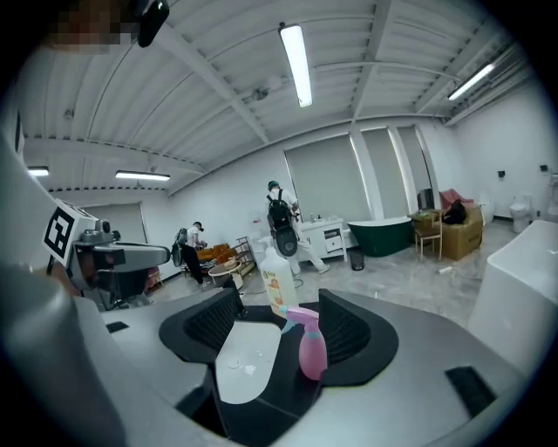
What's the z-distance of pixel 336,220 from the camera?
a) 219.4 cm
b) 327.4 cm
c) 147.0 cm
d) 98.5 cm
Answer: a
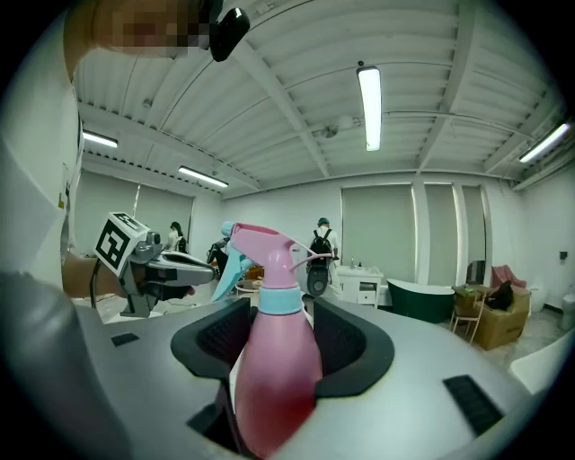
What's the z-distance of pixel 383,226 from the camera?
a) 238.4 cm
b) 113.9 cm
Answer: a
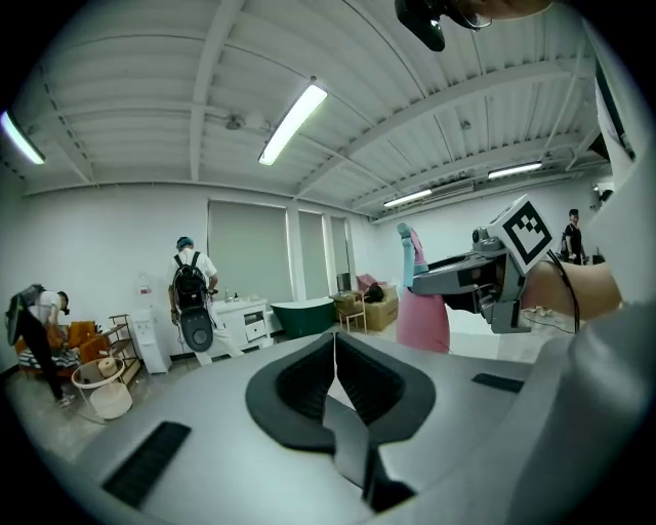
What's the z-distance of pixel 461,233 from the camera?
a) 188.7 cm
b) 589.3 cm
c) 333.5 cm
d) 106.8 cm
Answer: c
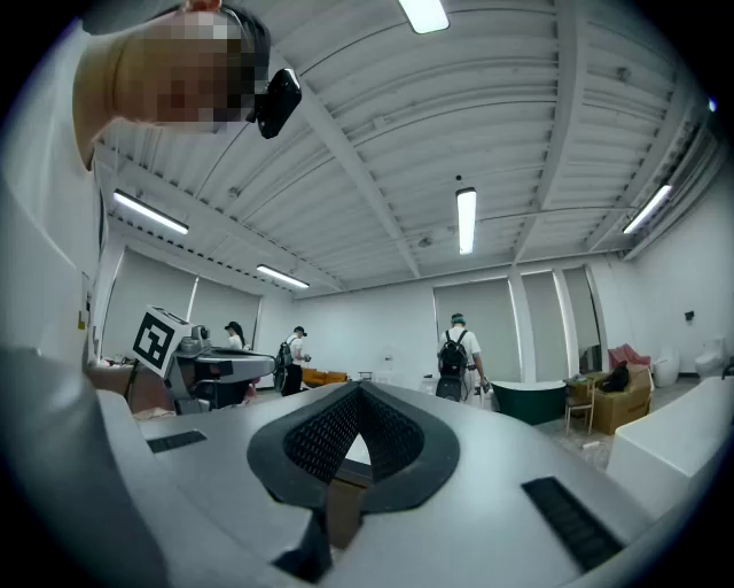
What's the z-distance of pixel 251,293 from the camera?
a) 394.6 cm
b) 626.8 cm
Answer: a
